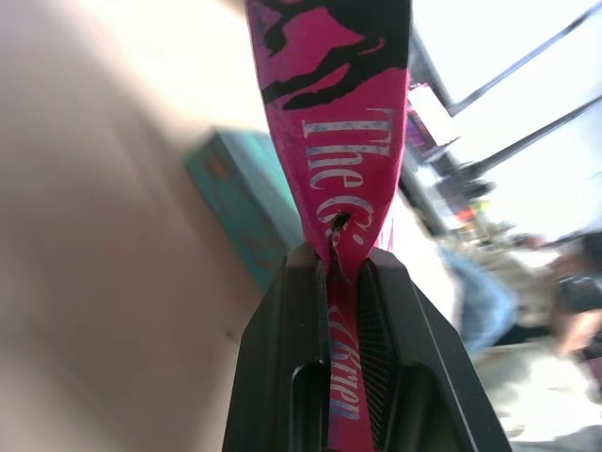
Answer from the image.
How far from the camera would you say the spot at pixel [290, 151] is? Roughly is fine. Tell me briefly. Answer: The spot at pixel [290, 151] sits 0.07 m from the camera.
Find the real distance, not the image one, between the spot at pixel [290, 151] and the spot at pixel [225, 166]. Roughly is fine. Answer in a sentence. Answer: Taking depth into account, the spot at pixel [290, 151] and the spot at pixel [225, 166] are 0.17 m apart.
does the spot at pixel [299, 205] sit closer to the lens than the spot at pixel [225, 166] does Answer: yep
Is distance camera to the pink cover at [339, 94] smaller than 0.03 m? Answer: nope
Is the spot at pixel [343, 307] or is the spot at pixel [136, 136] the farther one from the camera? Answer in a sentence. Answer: Of the two, the spot at pixel [343, 307] and the spot at pixel [136, 136], the farther is the spot at pixel [136, 136].
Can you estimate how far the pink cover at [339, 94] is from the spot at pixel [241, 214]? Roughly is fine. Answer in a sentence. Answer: As the crow flies, the spot at pixel [241, 214] to the pink cover at [339, 94] is 0.17 m.
